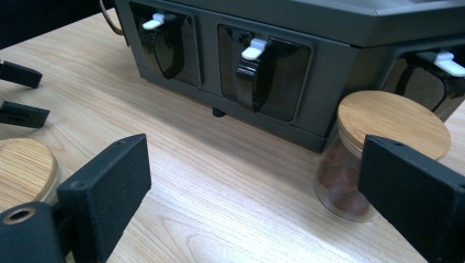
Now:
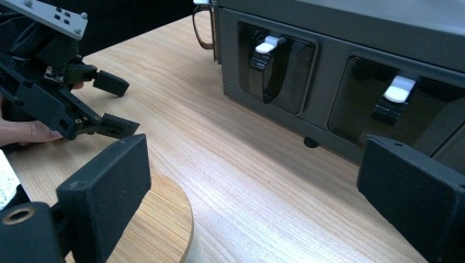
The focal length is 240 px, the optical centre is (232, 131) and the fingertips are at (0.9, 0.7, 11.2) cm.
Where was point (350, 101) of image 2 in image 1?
[229, 66]
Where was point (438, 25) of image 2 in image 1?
out of view
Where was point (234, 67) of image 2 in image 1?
[139, 48]
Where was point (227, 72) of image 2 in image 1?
[136, 54]
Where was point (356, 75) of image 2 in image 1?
[228, 41]
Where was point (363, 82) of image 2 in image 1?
[233, 48]
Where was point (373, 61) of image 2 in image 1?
[235, 28]
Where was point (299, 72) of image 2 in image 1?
[190, 46]
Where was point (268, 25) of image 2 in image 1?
[153, 4]
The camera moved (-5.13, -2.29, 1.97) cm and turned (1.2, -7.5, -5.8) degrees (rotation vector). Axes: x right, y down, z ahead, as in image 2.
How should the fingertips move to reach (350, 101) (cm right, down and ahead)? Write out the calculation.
Same point in image 1: (229, 66)
Lens distortion: small
With the camera's turn undone = (229, 66) rotated by (-1.2, 7.5, 5.8) degrees = (267, 72)
Parallax in x = 267 − 350 = -83 px
Pixels from centre = 267 − 232 = 35 px
Depth = (focal length × move right − pixels from centre × move ahead) / parallax = (240 × (-5.13) − 35 × 1.97) / (-83) = (-1231.2 − 68.95) / (-83) = -1300.15 / (-83) = 15.7 cm
Right of the camera = (x − centre x) × depth / focal length = (350 − 232) × 15.7 / 240 = 7.7 cm
Down from the camera = (y − centre y) × depth / focal length = (101 − 131) × 15.7 / 240 = -2.0 cm
Offset = (right, down, depth) − fingertips = (7.7, -2.0, 15.7) − (0.9, 0.7, 11.2) = (6.8, -2.7, 4.5) cm
Between the fingers? no
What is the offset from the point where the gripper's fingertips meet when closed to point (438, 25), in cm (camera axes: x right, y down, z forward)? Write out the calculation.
Same point in image 1: out of view, so can't triangulate
Estimated depth ≈ 11.1 cm
Right of the camera = (x − centre x) × depth / focal length = (438 − 232) × 11.1 / 240 = 9.5 cm
Down from the camera = (y − centre y) × depth / focal length = (25 − 131) × 11.1 / 240 = -4.9 cm
Offset = (right, down, depth) − fingertips = (9.5, -4.9, 11.1) − (0.9, 0.7, 11.2) = (8.6, -5.6, -0.1) cm
Between the fingers? no
